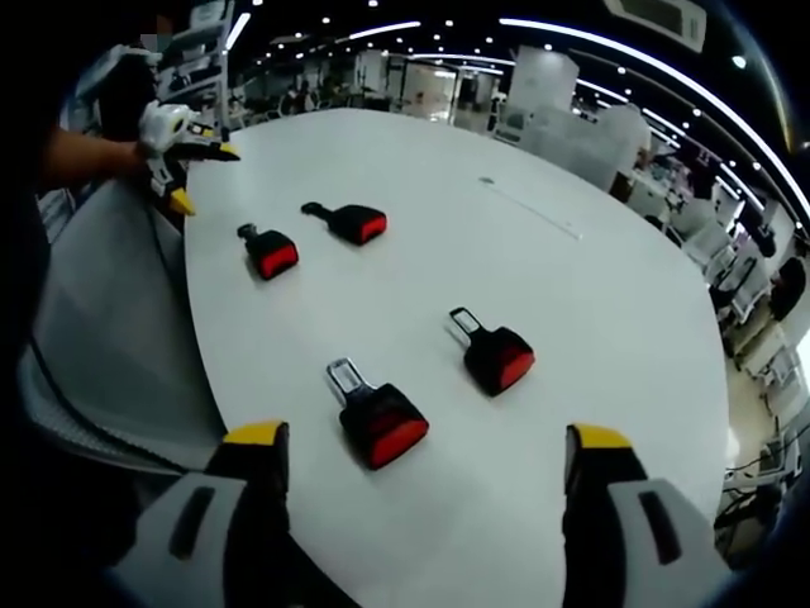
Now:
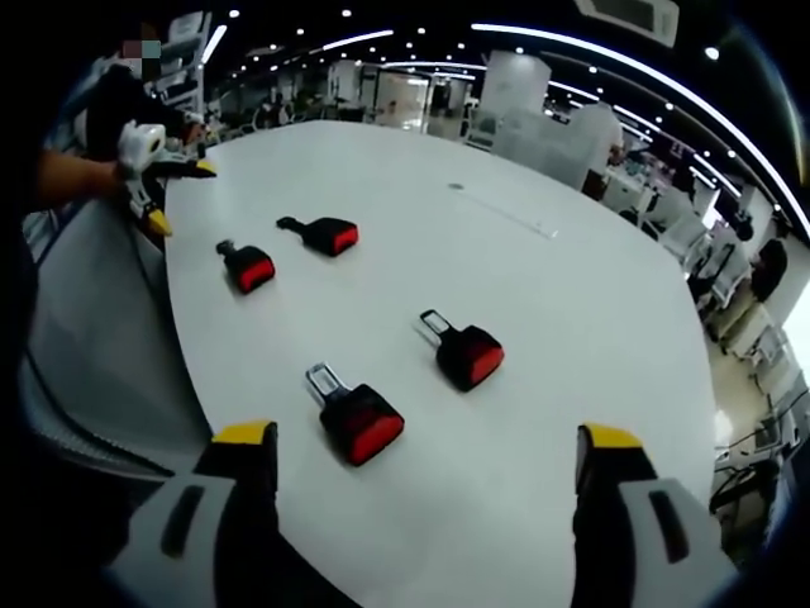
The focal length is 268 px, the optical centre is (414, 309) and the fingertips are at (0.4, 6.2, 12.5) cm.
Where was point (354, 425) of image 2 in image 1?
[376, 428]
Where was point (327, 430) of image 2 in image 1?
[346, 430]
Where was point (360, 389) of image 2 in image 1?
[384, 388]
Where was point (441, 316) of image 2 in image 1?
[471, 314]
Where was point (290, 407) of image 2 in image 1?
[308, 403]
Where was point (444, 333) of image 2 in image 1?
[474, 333]
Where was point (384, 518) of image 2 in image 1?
[399, 524]
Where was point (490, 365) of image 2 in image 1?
[520, 370]
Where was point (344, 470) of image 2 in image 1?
[362, 473]
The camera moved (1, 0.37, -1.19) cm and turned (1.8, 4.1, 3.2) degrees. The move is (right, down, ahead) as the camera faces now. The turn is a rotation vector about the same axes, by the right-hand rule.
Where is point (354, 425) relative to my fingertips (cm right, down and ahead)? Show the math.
In image 1: (376, 428)
Lens distortion: too large to triangulate
Depth ≈ 16.6 cm
Right of the camera ≈ -4.0 cm
Down from the camera ≈ 7.8 cm
Offset = (right, down, depth) - fingertips = (-4.0, 7.8, 16.6) - (0.4, 6.2, 12.5) = (-4.4, 1.6, 4.1) cm
Would closing now pinch that exact spot? no
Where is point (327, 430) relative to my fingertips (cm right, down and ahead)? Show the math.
In image 1: (346, 430)
Lens distortion: too large to triangulate
Depth ≈ 17.1 cm
Right of the camera ≈ -6.3 cm
Down from the camera ≈ 8.6 cm
Offset = (right, down, depth) - fingertips = (-6.3, 8.6, 17.1) - (0.4, 6.2, 12.5) = (-6.7, 2.4, 4.6) cm
Would closing now pinch that exact spot? no
